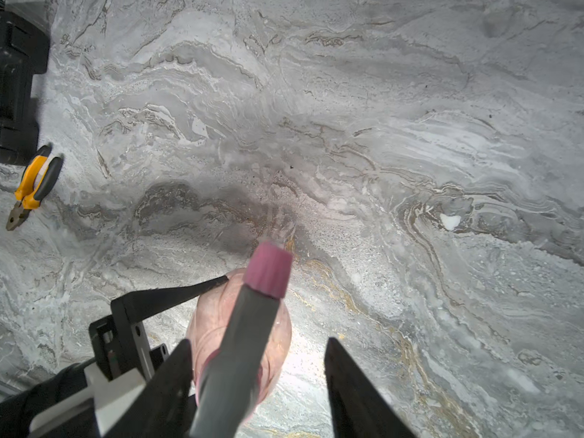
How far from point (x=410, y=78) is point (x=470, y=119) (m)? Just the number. 0.083
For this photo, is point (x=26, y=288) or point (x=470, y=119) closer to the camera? point (x=470, y=119)
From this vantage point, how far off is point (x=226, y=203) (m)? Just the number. 0.354
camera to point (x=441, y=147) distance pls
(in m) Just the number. 0.324
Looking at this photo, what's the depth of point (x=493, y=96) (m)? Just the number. 0.319
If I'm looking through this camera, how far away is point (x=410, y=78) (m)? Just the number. 0.329
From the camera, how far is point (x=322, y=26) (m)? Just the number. 0.342
